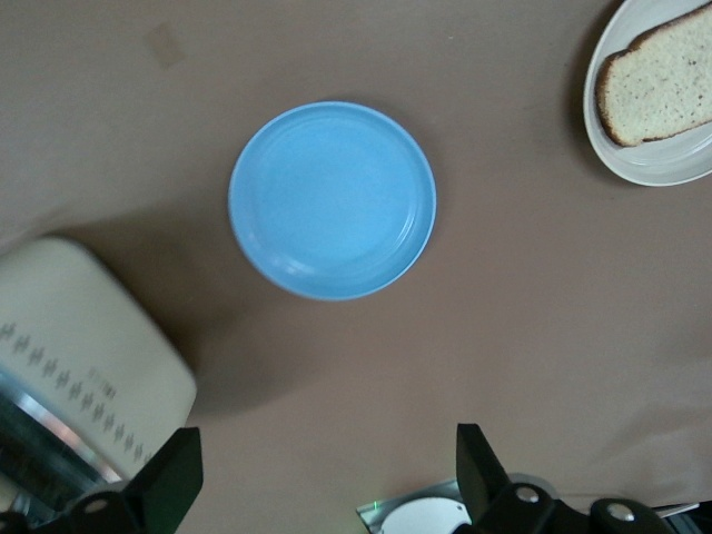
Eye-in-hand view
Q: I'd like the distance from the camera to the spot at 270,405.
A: 555 millimetres
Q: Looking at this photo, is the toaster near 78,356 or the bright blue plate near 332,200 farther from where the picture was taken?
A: the bright blue plate
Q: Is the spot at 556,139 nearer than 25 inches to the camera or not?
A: yes
